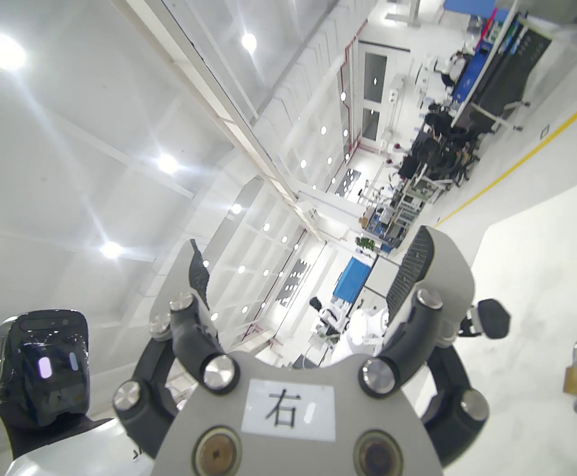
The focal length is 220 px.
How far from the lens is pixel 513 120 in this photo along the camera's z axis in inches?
101.67

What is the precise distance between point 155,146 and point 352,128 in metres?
6.37

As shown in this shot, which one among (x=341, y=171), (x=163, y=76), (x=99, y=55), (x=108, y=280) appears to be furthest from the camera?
(x=341, y=171)

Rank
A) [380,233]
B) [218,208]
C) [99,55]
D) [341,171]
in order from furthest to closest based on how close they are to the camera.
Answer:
1. [341,171]
2. [380,233]
3. [218,208]
4. [99,55]

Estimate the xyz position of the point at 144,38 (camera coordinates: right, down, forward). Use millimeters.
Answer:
(-1654, -2181, 2297)

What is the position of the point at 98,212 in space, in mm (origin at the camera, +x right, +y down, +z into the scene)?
(-2603, -213, 2858)

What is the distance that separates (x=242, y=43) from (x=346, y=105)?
4.19 meters

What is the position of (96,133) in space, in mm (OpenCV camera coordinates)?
(-2282, -1138, 2435)

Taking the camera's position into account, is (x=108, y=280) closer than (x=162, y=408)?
No

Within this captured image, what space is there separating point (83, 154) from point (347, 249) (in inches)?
267.60

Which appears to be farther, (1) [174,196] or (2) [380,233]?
(2) [380,233]

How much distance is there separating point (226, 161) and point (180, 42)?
6.856 feet

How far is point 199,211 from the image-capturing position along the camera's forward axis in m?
3.99

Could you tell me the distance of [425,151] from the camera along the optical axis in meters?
4.00

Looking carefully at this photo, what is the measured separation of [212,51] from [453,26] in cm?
509.4

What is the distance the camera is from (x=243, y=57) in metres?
3.64

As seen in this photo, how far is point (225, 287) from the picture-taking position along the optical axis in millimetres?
5880

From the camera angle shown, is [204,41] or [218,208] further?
[218,208]

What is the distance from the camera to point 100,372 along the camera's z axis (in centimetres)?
386.7

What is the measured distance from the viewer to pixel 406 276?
0.340ft

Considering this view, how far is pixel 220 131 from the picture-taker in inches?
155.25

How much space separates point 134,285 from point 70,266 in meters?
1.14

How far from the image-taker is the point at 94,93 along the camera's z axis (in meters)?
2.26
